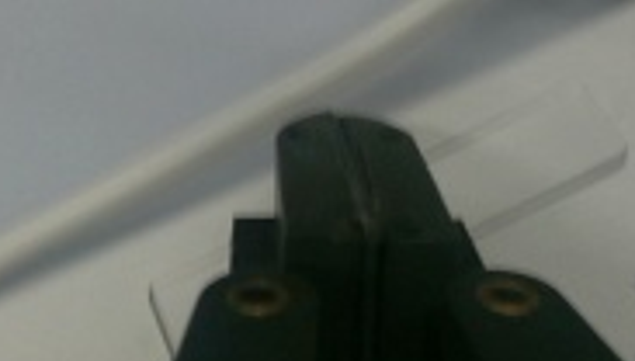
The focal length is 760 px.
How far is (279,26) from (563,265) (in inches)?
3.01

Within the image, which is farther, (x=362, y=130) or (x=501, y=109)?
(x=501, y=109)

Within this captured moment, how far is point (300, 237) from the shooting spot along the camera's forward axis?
76 millimetres

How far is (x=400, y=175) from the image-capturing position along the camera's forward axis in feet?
0.283

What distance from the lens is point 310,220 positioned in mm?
79

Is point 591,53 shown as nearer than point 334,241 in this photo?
No

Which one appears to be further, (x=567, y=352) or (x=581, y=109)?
(x=581, y=109)

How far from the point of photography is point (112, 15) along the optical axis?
0.158 m

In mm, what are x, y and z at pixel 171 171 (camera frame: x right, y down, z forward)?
(-25, -2, 129)

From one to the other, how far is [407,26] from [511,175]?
0.109ft

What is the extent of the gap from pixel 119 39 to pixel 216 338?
105mm

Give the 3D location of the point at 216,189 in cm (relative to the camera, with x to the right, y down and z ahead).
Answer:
(-2.0, 0.2, 14.5)

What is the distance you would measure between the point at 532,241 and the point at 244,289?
0.054 meters

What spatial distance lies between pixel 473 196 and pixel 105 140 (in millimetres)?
75

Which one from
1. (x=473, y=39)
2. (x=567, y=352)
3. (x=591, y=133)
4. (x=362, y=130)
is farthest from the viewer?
(x=473, y=39)

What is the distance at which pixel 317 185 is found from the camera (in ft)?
0.278

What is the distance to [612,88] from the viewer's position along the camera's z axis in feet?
0.389

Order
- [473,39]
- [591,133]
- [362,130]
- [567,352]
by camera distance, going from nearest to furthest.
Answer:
[567,352] < [362,130] < [591,133] < [473,39]

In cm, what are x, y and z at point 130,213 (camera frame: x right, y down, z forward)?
(-3.6, 0.6, 14.3)

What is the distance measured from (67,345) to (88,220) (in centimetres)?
2.8

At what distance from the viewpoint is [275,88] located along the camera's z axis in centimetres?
12.9

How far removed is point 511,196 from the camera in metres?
0.113

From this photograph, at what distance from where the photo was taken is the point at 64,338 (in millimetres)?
110
